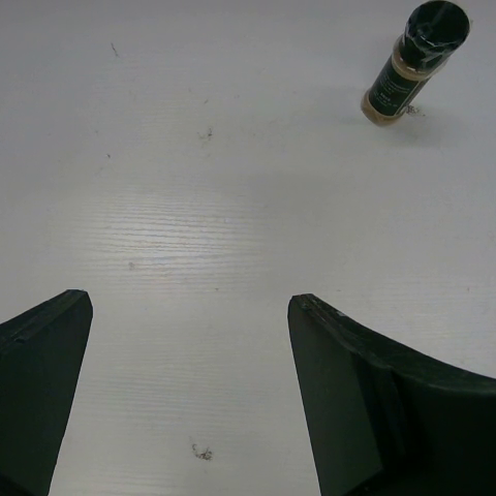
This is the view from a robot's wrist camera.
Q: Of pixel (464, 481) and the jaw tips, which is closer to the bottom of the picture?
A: Pixel (464, 481).
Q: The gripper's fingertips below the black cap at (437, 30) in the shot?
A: Yep.
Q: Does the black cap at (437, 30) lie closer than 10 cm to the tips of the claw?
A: Nope.
